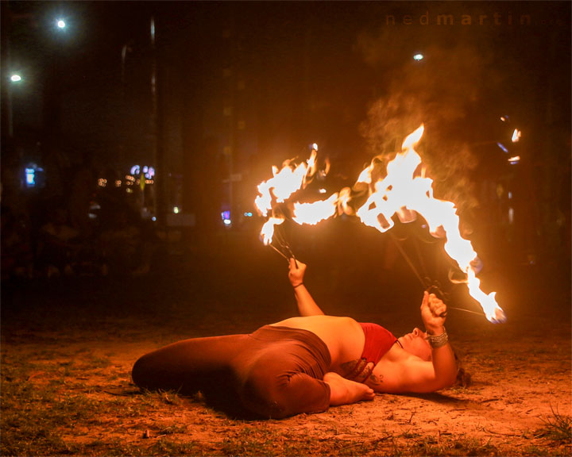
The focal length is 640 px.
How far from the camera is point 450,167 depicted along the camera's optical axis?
1365cm

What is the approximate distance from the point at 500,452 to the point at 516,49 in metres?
11.8

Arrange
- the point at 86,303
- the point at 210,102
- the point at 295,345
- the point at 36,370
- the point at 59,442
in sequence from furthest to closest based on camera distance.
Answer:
the point at 210,102
the point at 86,303
the point at 36,370
the point at 295,345
the point at 59,442

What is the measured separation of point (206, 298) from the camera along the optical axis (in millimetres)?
9727

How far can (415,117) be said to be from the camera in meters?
14.3

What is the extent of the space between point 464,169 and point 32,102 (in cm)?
1544

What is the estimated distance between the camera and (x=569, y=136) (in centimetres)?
1259

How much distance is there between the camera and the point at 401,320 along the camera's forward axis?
752 centimetres

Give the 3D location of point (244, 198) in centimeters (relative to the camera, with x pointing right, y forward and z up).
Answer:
(-230, 3516, 164)

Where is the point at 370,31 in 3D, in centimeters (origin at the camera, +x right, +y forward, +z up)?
(201, 1510, 468)

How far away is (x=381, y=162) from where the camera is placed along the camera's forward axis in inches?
189

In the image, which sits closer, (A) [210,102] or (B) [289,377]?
(B) [289,377]

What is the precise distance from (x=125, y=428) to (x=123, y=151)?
2603 centimetres

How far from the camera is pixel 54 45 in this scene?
755 inches

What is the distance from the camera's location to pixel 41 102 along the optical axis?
21.7m

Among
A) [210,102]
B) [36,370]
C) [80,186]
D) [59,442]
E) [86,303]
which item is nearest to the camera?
[59,442]

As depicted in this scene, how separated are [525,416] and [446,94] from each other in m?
10.8

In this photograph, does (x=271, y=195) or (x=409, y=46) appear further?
(x=409, y=46)

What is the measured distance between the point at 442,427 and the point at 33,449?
217cm

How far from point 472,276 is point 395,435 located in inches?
42.7

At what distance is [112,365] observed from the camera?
17.7 feet

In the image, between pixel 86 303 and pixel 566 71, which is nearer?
pixel 86 303

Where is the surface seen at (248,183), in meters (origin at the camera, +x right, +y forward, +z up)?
(-2.05, 34.66, 2.44)
